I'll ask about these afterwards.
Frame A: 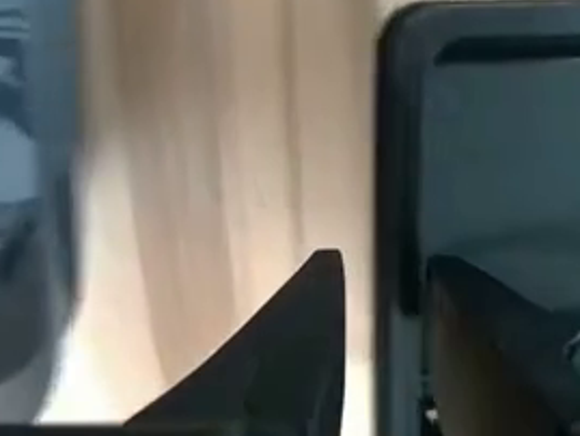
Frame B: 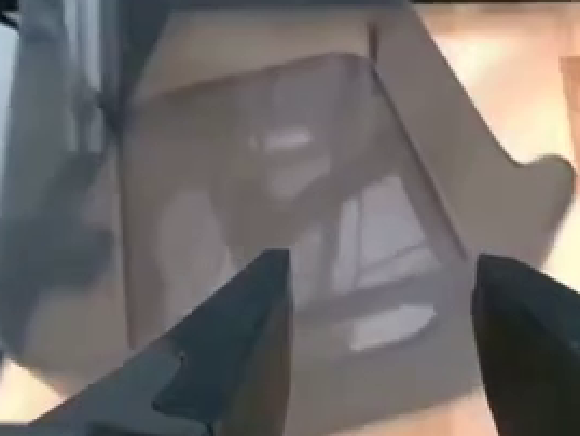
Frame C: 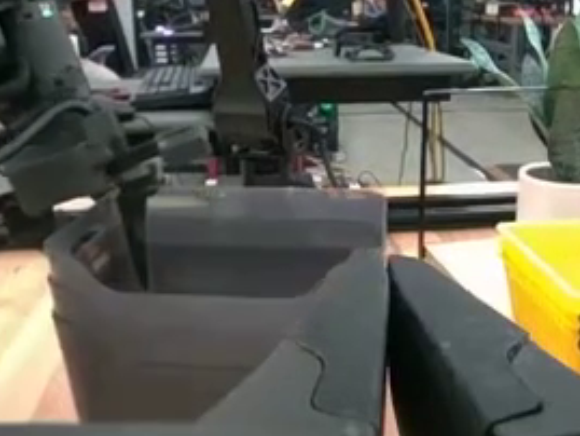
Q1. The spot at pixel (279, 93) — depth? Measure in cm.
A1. Around 73.7 cm.

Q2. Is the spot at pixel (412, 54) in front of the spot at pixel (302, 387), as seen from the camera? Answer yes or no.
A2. no

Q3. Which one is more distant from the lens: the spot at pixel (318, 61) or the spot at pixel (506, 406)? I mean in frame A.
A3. The spot at pixel (318, 61) is deeper.

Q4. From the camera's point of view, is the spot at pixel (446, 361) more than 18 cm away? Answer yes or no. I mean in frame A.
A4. no

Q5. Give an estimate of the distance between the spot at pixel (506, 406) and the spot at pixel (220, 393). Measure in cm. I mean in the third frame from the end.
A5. Straight line: 3.2 cm.

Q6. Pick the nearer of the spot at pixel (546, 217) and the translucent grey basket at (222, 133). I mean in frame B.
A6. Should be the spot at pixel (546, 217).

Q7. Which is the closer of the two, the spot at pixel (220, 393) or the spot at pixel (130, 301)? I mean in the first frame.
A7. The closer one is the spot at pixel (220, 393).

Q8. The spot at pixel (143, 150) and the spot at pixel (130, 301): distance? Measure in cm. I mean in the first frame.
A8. About 5.3 cm apart.

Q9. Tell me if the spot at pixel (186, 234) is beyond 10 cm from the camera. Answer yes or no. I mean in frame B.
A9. yes

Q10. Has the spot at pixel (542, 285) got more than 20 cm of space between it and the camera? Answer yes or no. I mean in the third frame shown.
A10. yes

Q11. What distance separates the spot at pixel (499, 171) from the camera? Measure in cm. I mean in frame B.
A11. The depth is 26.4 cm.

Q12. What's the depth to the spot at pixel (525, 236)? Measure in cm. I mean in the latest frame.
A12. I'd say 44.8 cm.

